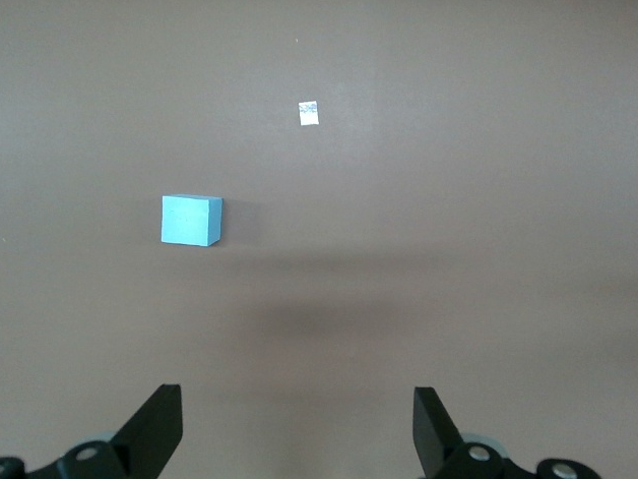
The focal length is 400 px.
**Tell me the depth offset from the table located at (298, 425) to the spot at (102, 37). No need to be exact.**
-0.08 meters

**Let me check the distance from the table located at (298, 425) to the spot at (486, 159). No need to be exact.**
0.48 meters

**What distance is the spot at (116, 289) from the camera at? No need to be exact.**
0.58 meters

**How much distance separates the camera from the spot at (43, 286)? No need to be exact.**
0.58 meters

